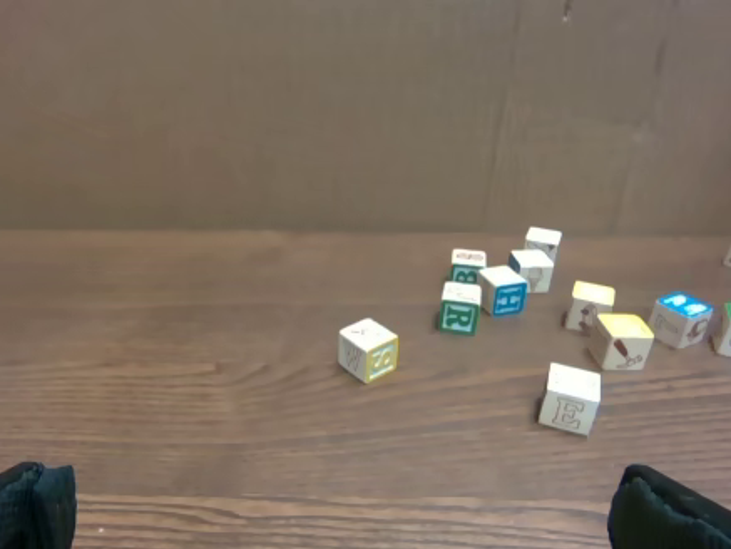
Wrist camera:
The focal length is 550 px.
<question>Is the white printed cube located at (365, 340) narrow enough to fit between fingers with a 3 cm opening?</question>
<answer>No</answer>
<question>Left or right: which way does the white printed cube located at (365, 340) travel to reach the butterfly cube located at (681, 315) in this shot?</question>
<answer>right</answer>
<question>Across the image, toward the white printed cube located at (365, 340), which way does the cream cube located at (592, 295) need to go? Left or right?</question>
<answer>left</answer>
